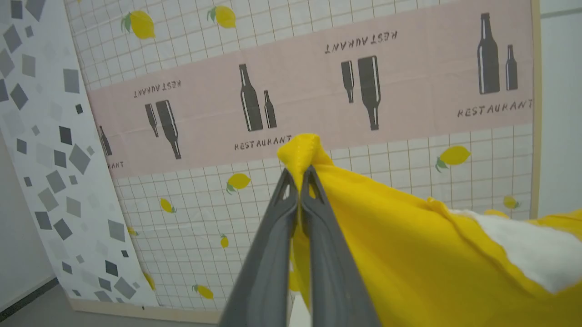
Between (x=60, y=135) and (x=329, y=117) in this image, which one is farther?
(x=60, y=135)

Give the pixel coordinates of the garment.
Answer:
(409,245)

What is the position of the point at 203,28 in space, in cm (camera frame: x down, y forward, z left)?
(-34.8, 60.3, 24.1)

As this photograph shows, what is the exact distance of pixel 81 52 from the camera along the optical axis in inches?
26.61

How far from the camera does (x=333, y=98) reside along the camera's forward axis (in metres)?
0.589

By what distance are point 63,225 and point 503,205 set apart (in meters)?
1.517

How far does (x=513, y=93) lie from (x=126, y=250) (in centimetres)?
130.3

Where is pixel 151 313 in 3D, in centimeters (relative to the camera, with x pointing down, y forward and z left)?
(65.7, 88.4, 57.6)

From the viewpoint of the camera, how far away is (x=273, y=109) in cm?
61.9

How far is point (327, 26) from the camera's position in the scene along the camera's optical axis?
556mm

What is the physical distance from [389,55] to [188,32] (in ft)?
1.769

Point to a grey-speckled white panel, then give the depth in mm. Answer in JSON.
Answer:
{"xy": [41, 159], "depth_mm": 805}

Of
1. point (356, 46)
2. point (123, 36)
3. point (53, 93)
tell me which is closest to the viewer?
point (356, 46)

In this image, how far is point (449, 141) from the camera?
0.560 m

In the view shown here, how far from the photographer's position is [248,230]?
2.333 feet

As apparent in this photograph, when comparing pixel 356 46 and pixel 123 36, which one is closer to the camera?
pixel 356 46

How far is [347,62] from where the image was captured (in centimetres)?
56.6

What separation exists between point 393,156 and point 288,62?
0.374m

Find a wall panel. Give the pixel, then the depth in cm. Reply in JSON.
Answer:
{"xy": [291, 91], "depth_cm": 60.2}

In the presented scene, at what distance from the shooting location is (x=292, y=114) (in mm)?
614
